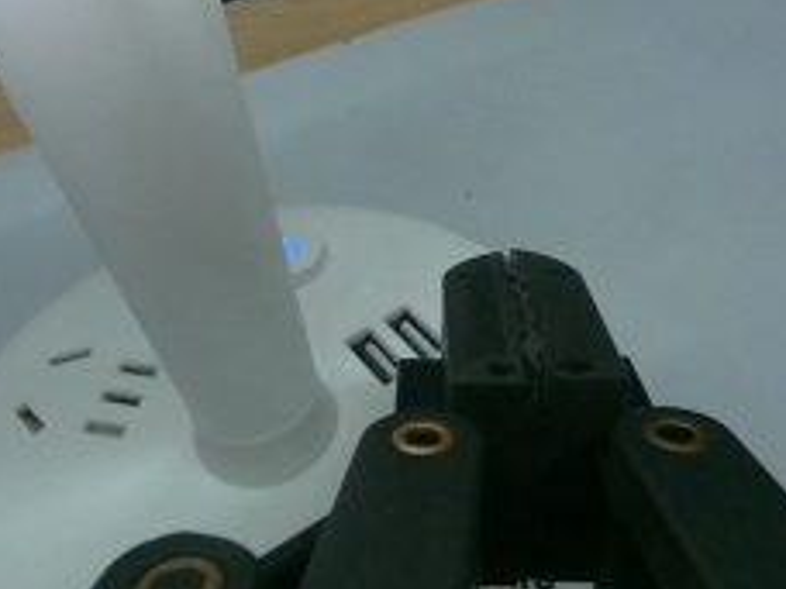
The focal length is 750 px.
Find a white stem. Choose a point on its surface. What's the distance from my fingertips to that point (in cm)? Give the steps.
Where the fingertips would meet: at (498, 342), depth: about 11.4 cm
White stem: at (132, 139), depth: about 7.5 cm
Forward = object depth - fingertip depth = 7.5 - 11.4 = -3.9 cm
Right of the fingertips: about -4.0 cm
Down from the fingertips: about -2.3 cm
Total distance = sqrt(forward^2 + right^2 + down^2) = sqrt((-3.9)^2 + (-4.0)^2 + (-2.3)^2) = 6.0 cm
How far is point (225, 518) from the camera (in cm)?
11.8
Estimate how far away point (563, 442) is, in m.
0.075
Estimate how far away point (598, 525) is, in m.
0.077
